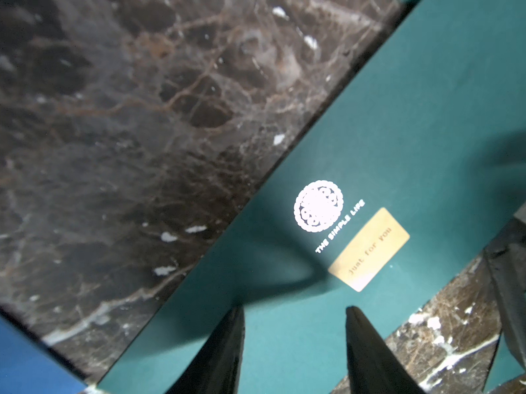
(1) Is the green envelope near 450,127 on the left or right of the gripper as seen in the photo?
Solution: My answer: right.
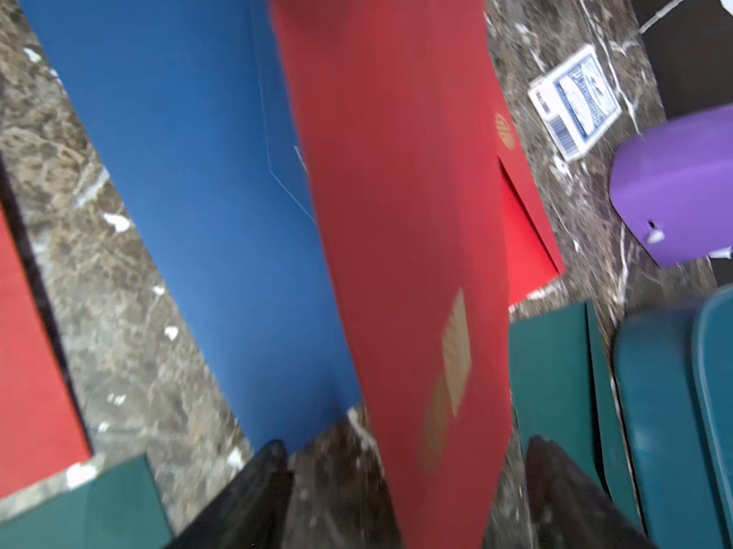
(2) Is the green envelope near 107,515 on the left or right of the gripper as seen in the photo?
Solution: My answer: left.
